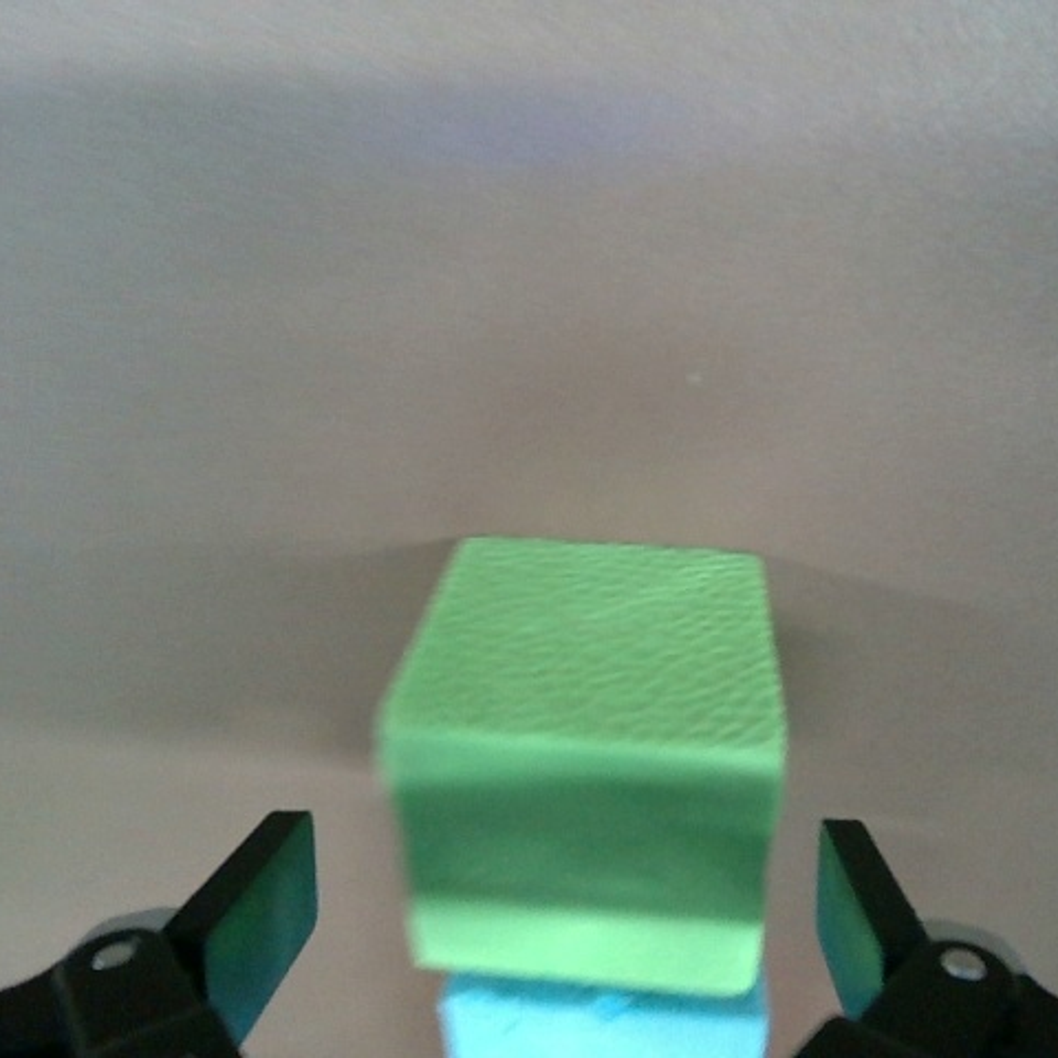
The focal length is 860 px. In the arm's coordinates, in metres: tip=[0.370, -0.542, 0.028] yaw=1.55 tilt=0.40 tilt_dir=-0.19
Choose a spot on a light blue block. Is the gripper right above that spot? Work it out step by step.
Light blue block: at (598, 1026)
Spot straight below the gripper: (568, 861)
Gap right in the image ~ 0.006 m
Gap up in the image ~ -0.018 m
Image right, in the arm's axes = (cos(yaw), sin(yaw)) = (cos(1.55), sin(1.55)) = (0.021, 1.000)
Image up, in the arm's axes = (-sin(yaw), cos(yaw)) = (-1.000, 0.021)
Move = gap right * image right + gap up * image up = 0.006 * (0.021, 1.000) + (-0.018) * (-1.000, 0.021) = (0.018, 0.006) m
Target = tip + move = (0.370, -0.542) + (0.018, 0.006) = (0.388, -0.536) m
Distance to move = sqrt(0.018**2 + 0.006**2) = 0.019 m
Lined up (within 0.02 m)? 0.019 < 0.02, so yes
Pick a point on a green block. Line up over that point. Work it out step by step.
Green block: at (583, 717)
Spot straight below the gripper: (568, 861)
Gap right in the image ~ 0.007 m
Gap up in the image ~ 0.051 m
Image right, in the arm's axes = (cos(yaw), sin(yaw)) = (cos(1.55), sin(1.55)) = (0.021, 1.000)
Image up, in the arm's axes = (-sin(yaw), cos(yaw)) = (-1.000, 0.021)
Move = gap right * image right + gap up * image up = 0.007 * (0.021, 1.000) + 0.051 * (-1.000, 0.021) = (-0.051, 0.008) m
Target = tip + move = (0.370, -0.542) + (-0.051, 0.008) = (0.319, -0.534) m
Distance to move = sqrt((-0.051)**2 + 0.008**2) = 0.052 m
Lined up before the move (within 0.02 m)? 0.052 >= 0.02, so no
